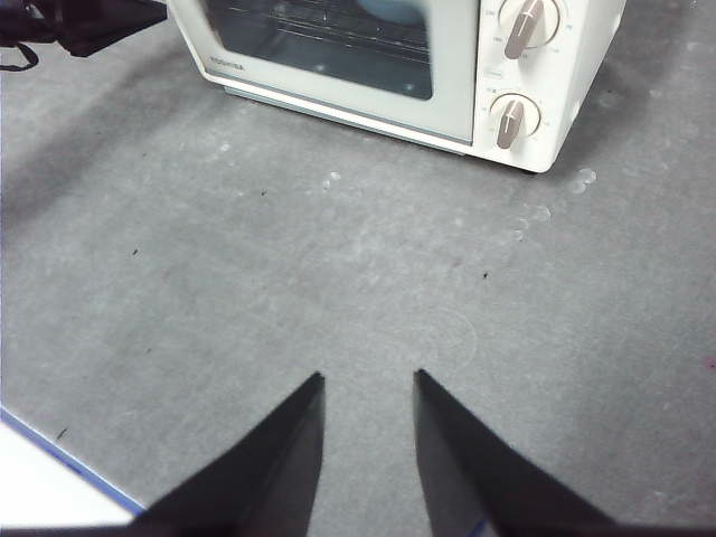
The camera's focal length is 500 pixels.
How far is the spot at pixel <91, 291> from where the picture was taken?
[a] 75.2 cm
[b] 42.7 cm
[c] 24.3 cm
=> [b] 42.7 cm
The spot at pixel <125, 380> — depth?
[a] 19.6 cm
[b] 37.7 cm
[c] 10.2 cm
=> [b] 37.7 cm
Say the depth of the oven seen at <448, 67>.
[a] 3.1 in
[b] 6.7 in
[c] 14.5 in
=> [c] 14.5 in
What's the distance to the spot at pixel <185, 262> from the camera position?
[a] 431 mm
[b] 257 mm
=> [a] 431 mm
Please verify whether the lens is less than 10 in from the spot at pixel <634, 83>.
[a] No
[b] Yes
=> [a] No
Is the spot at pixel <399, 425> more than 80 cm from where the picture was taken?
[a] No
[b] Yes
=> [a] No
